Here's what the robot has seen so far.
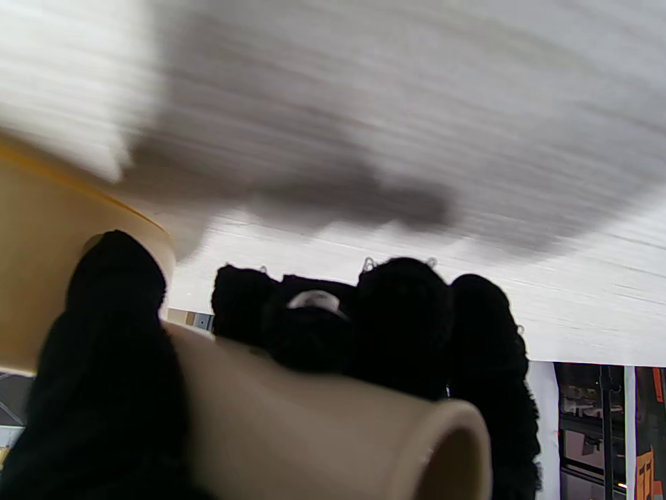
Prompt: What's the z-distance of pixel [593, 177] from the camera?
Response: 0.071 meters

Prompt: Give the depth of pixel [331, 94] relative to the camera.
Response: 0.060 meters

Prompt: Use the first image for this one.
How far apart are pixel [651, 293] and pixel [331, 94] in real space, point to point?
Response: 0.146 meters

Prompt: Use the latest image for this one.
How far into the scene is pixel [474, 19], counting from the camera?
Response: 0.044 meters

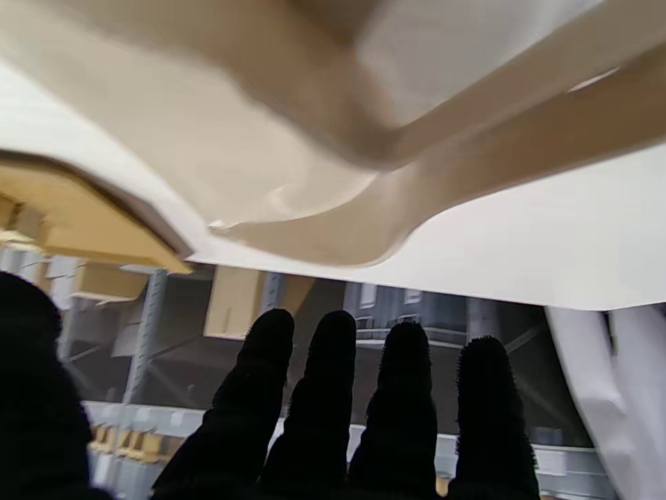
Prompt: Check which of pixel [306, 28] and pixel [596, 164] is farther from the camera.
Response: pixel [596, 164]

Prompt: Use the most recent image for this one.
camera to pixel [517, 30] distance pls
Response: 0.122 meters

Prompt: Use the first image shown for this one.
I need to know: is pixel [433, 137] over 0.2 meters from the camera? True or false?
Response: false

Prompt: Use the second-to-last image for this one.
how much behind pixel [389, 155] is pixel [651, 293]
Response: 0.062 meters

